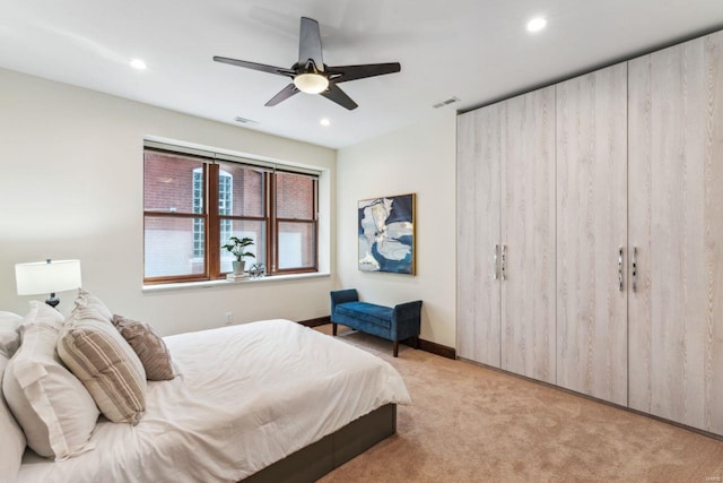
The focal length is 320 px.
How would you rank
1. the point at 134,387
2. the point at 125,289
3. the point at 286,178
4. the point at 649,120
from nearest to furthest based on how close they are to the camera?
the point at 134,387, the point at 649,120, the point at 125,289, the point at 286,178

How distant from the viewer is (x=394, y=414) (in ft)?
7.28

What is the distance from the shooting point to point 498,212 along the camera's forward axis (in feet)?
10.9

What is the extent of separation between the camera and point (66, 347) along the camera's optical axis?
4.54 feet

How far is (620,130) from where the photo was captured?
101 inches

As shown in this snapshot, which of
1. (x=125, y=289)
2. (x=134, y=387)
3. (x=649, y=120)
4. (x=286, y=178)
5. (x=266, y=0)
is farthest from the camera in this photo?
(x=286, y=178)

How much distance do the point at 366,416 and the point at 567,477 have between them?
118 cm

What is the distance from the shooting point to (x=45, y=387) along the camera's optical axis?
3.92ft

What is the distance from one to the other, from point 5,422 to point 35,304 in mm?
1194

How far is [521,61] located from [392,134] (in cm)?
196

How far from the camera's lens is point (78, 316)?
1646 millimetres

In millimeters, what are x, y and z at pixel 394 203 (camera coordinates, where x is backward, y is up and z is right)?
(-4324, 513, 445)

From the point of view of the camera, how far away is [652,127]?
2430 mm

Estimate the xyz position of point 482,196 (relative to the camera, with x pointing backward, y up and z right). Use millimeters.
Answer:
(-3441, 481, 1292)

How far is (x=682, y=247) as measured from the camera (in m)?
2.30

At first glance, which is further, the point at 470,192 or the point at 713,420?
the point at 470,192

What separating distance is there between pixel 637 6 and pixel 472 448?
2.97 metres

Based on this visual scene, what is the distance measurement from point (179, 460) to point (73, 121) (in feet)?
11.1

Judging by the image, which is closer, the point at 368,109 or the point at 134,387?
the point at 134,387

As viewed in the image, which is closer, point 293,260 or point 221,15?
point 221,15

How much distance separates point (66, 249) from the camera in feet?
10.1

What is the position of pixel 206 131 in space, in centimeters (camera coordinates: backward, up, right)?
(-397, 134, -190)

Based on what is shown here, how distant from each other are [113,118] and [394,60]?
9.53 ft
